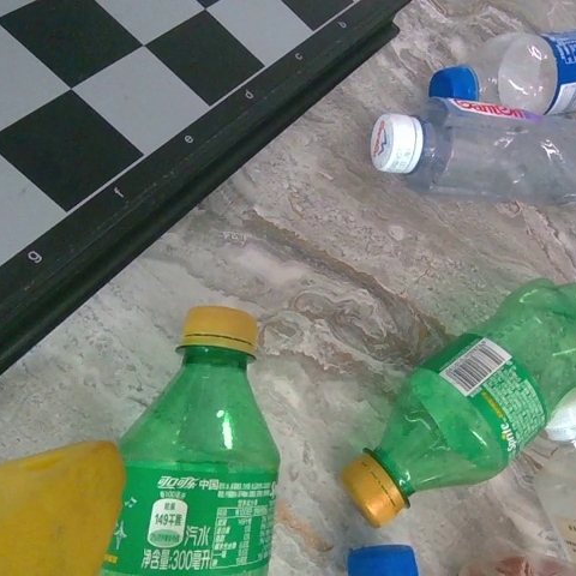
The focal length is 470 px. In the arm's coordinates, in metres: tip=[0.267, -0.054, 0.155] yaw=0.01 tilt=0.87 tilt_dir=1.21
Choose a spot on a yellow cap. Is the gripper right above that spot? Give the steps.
Yellow cap: at (369, 483)
Going straight down, the gripper lands at: (261, 462)
Error right in the picture ≈ 0.052 m
Error up in the picture ≈ -0.009 m
Picture right, in the arm's axes = (cos(yaw), sin(yaw)) = (cos(0.01), sin(0.01)) = (1.000, 0.010)
Picture up, in the arm's axes = (-sin(yaw), cos(yaw)) = (-0.010, 1.000)
Move = error right · picture right + error up · picture up = 0.052 · (1.000, 0.010) + (-0.009) · (-0.010, 1.000) = (0.052, -0.008) m
Goal = tip + move = (0.267, -0.054) + (0.052, -0.008) = (0.319, -0.062) m
Length of the move = √(0.052² + (-0.008)²) = 0.053 m
Lined up (within 0.02 m)? 0.053 ≥ 0.02, so no
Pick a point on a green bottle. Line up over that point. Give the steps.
Green bottle: at (201, 455)
Going straight down, the gripper lands at: (261, 462)
Error right in the picture ≈ -0.022 m
Error up in the picture ≈ 0.002 m
Picture right, in the arm's axes = (cos(yaw), sin(yaw)) = (cos(0.01), sin(0.01)) = (1.000, 0.010)
Picture up, in the arm's axes = (-sin(yaw), cos(yaw)) = (-0.010, 1.000)
Move = error right · picture right + error up · picture up = -0.022 · (1.000, 0.010) + 0.002 · (-0.010, 1.000) = (-0.022, 0.002) m
Goal = tip + move = (0.267, -0.054) + (-0.022, 0.002) = (0.245, -0.052) m
Length of the move = √((-0.022)² + 0.002²) = 0.022 m
Lined up before moving (within 0.02 m)? 0.022 ≥ 0.02, so no
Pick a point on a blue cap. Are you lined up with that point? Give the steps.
Blue cap: at (451, 83)
Going straight down, the gripper lands at: (261, 462)
Error right in the picture ≈ 0.106 m
Error up in the picture ≈ 0.220 m
Picture right, in the arm's axes = (cos(yaw), sin(yaw)) = (cos(0.01), sin(0.01)) = (1.000, 0.010)
Picture up, in the arm's axes = (-sin(yaw), cos(yaw)) = (-0.010, 1.000)
Move = error right · picture right + error up · picture up = 0.106 · (1.000, 0.010) + 0.220 · (-0.010, 1.000) = (0.104, 0.221) m
Goal = tip + move = (0.267, -0.054) + (0.104, 0.221) = (0.371, 0.167) m
Length of the move = √(0.104² + 0.221²) = 0.244 m
Lined up (within 0.02 m)? 0.244 ≥ 0.02, so no
